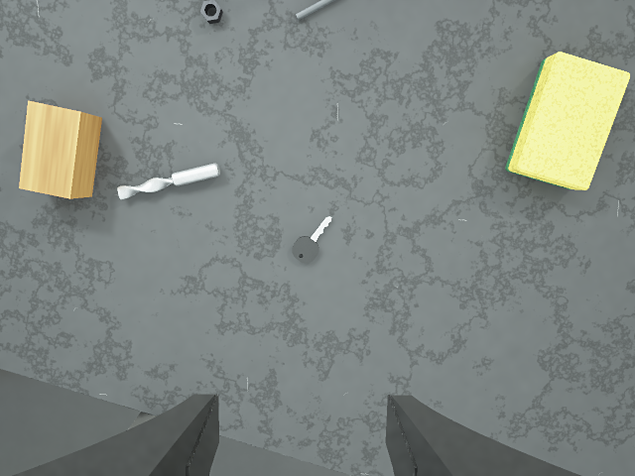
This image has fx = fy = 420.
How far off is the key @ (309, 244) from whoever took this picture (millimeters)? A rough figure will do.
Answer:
That's 400 millimetres.
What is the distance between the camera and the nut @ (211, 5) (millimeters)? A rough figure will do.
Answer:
About 369 millimetres from the camera.
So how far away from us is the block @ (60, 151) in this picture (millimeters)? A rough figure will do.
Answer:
Close to 357 millimetres.
